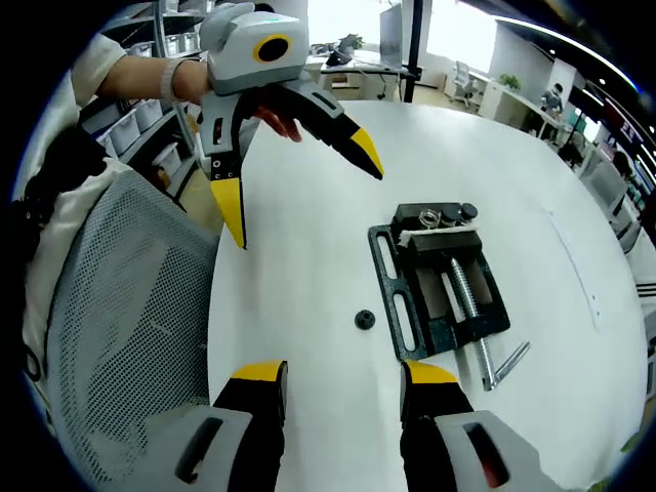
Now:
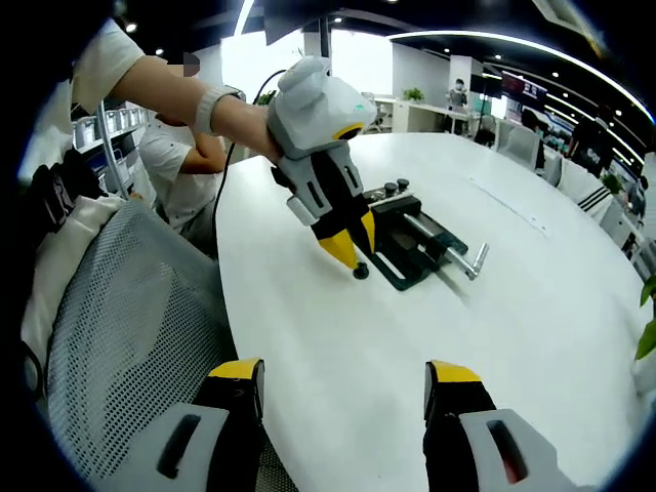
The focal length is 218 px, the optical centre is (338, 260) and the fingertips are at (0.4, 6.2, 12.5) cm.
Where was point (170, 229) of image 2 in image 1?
[165, 203]
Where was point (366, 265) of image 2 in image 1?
[372, 317]
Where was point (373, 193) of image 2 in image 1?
[424, 211]
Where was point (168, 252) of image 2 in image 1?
[160, 230]
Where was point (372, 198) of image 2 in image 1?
[420, 219]
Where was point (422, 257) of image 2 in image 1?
[443, 337]
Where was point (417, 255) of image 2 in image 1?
[439, 331]
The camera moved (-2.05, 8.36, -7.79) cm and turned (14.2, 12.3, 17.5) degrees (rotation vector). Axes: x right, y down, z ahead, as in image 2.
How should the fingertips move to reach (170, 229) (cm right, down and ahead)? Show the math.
Same point in image 1: (165, 203)
Lens distortion: too large to triangulate
Depth by eye ≈ 22.2 cm
Right of the camera ≈ -22.1 cm
Down from the camera ≈ -4.2 cm
From the fingertips = (right, down, depth) − fingertips = (-22.1, -4.2, 22.2) − (0.4, 6.2, 12.5) = (-22.5, -10.4, 9.7) cm
If I closed now, would that point be between the fingertips? no
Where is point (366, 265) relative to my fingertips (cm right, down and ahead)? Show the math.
Same point in image 1: (372, 317)
Lens distortion: small
With the camera's turn undone = (372, 317) rotated by (-14.2, -12.3, -17.5) degrees = (352, 370)
Shift in y = 370 − 265 = 105 px
Pixels from centre = 370 − 260 = 110 px
Depth = (focal length × move down − pixels from centre × move ahead) / shift = (218 × 8.36 − 110 × (-7.79)) / 105 = (1822.48 − (-856.9)) / 105 = 2679.38 / 105 = 25.5 cm
Right of the camera = (x − centre x) × depth / focal length = (366 − 338) × 25.5 / 218 = 3.3 cm
Down from the camera = (y − centre y) × depth / focal length = (265 − 260) × 25.5 / 218 = 0.6 cm
From the fingertips = (right, down, depth) − fingertips = (3.3, 0.6, 25.5) − (0.4, 6.2, 12.5) = (2.9, -5.6, 13.0) cm
If I closed now, would that point be between the fingertips? no
